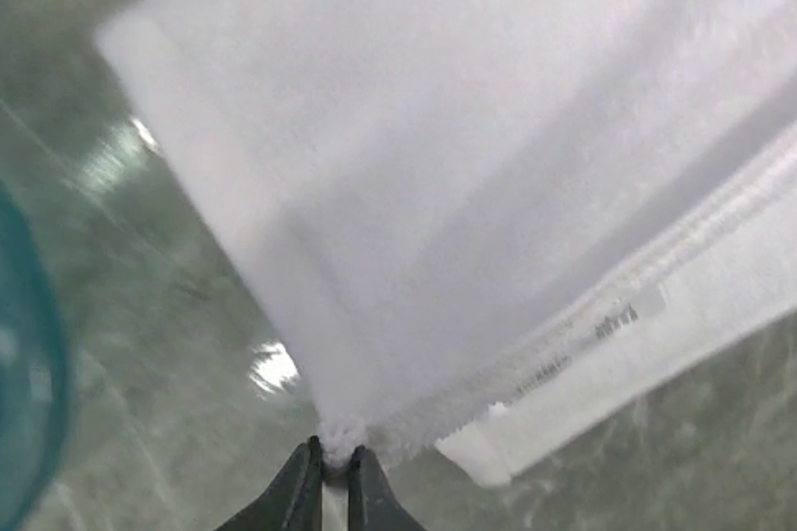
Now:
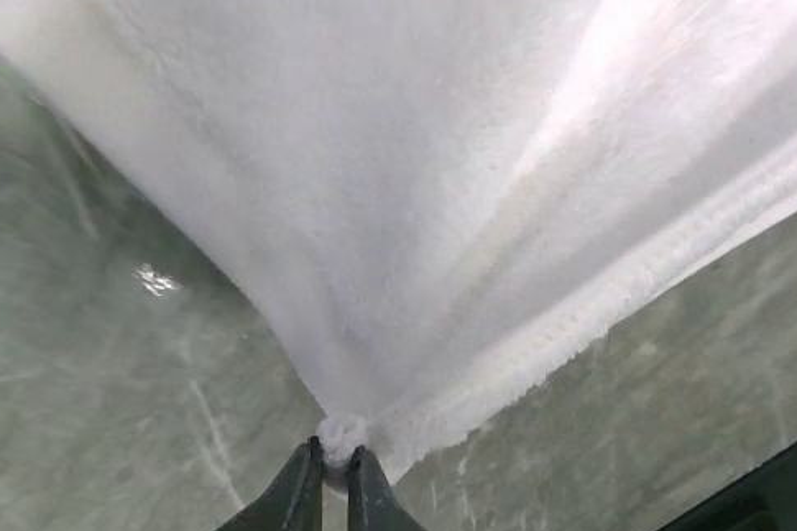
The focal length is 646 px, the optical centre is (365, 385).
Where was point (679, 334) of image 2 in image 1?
[716, 419]
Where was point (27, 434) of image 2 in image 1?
[196, 456]
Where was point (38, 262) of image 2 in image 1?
[228, 328]
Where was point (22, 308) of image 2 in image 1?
[211, 360]
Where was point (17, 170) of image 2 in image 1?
[226, 266]
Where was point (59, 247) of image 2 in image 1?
[244, 319]
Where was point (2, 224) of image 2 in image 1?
[210, 301]
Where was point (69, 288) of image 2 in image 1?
[245, 348]
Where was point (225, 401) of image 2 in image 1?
hidden
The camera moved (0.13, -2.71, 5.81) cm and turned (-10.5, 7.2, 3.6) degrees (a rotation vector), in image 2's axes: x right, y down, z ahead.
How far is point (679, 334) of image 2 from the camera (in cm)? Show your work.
Match in image 1: (716, 419)
Lens distortion: small
Corrected for the turn = (716, 419) rotated by (10.5, -7.2, -3.6) degrees = (618, 283)
Shift in x = 618 − 679 = -61 px
Pixels from centre = 618 − 365 = 253 px
Depth = (focal length × move right − pixels from centre × move ahead) ÷ shift = (646 × 0.13 − 253 × 5.81) ÷ (-61) = (83.98 − 1469.93) ÷ (-61) = -1385.95 ÷ (-61) = 22.7 cm
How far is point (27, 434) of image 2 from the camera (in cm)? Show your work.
Match in image 1: (196, 456)
Lens distortion: small
Corrected for the turn = (196, 456) rotated by (10.5, -7.2, -3.6) degrees = (108, 351)
Shift in y = 351 − 434 = -83 px
Pixels from centre = 351 − 385 = -34 px
Depth = (focal length × move down − pixels from centre × move ahead) ÷ shift = (646 × (-2.71) − (-34) × 5.81) ÷ (-83) = (-1750.66 − (-197.54)) ÷ (-83) = -1553.12 ÷ (-83) = 18.7 cm
